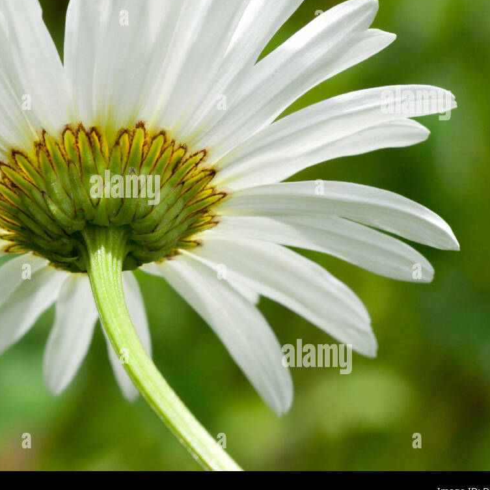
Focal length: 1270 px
> Give me the depth of the flower stalk.
84 millimetres
> Find the distance between the white petal near (x=345, y=207) and the camera.
98 millimetres
> How far from the camera would you say the daisy flower is?
100 millimetres
> Looking at this photo, what's the depth of the point at (x=204, y=70)?
94 millimetres
> Say the depth of the point at (x=190, y=219).
103 millimetres
> Work out how far the point at (x=316, y=134) is from the camera's viewpoint.
96 millimetres
> Compute the norm of the vector from the point at (x=190, y=219) to the daisy flower near (x=129, y=155).
8 millimetres
